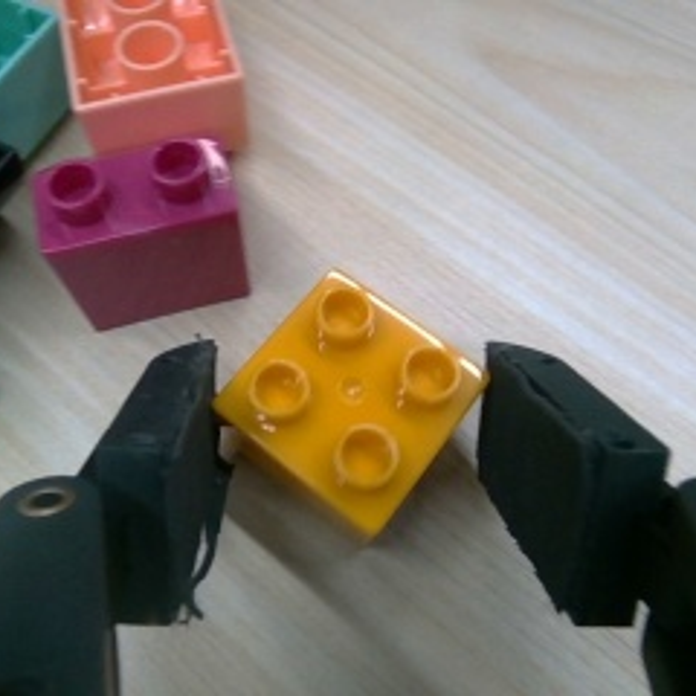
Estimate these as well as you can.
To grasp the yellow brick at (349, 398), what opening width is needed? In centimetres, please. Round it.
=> 3 centimetres wide.
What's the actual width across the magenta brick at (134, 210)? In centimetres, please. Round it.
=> Something like 3 centimetres.
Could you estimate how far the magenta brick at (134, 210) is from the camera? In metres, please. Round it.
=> Roughly 0.10 metres from the viewpoint.
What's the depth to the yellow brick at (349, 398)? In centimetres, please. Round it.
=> About 9 centimetres from the camera.
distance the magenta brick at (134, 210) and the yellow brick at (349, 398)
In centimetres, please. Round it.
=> It comes to 5 centimetres.
